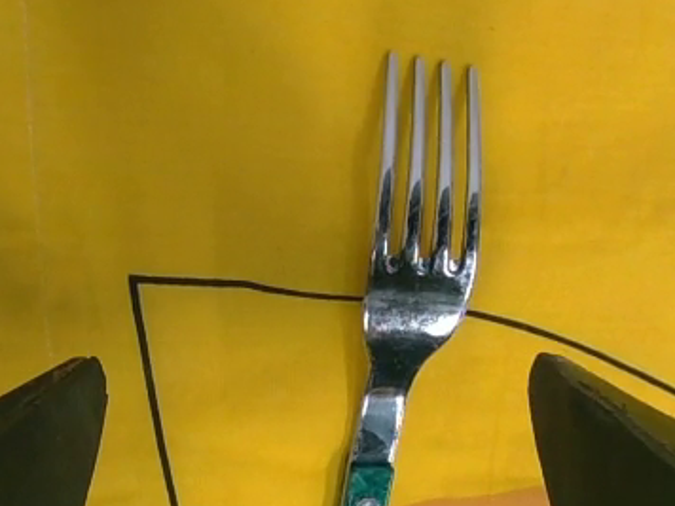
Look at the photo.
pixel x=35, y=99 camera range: 5.6 in
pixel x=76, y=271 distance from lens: 6.1 in
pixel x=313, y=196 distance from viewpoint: 6.4 in
